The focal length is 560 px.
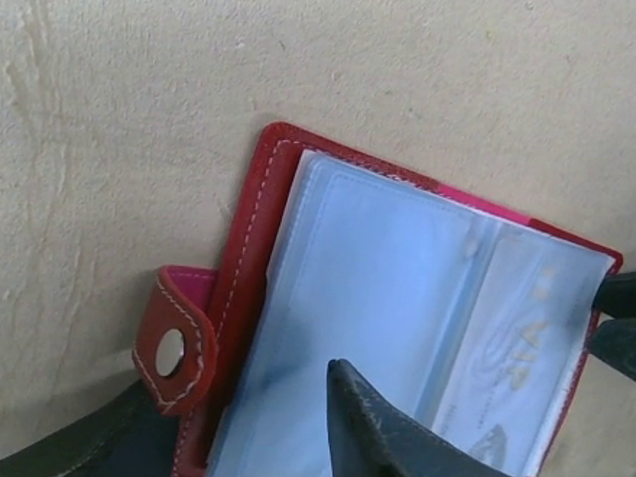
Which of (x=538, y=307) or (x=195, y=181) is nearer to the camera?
(x=195, y=181)

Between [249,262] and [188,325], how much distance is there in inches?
1.43

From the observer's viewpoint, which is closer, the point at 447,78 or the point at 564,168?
the point at 447,78

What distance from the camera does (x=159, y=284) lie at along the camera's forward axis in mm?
127

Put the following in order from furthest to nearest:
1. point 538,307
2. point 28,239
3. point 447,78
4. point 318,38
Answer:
point 538,307 → point 447,78 → point 318,38 → point 28,239

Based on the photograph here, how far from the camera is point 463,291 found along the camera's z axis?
17.8cm

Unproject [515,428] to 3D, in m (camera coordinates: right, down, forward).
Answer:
(0.073, 0.071, 0.208)

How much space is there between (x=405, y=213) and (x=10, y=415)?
0.115 m

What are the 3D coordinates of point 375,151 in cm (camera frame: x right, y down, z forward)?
(1.6, -2.4, 16.2)

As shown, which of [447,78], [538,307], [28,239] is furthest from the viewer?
[538,307]

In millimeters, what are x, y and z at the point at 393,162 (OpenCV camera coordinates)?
(22, -22, 166)

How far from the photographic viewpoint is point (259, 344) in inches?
5.79

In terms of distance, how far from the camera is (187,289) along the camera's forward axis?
0.140 meters

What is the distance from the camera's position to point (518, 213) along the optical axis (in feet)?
0.637

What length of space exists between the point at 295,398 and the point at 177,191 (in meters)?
0.065

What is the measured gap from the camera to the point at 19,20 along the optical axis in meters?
0.113

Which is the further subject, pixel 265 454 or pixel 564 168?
pixel 564 168

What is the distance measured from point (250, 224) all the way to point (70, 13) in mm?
62

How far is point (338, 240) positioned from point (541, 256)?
0.081 metres

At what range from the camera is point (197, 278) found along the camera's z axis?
5.56 inches

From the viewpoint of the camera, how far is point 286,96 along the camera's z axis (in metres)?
0.145

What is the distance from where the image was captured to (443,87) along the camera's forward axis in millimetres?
168

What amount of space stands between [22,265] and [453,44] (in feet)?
0.424
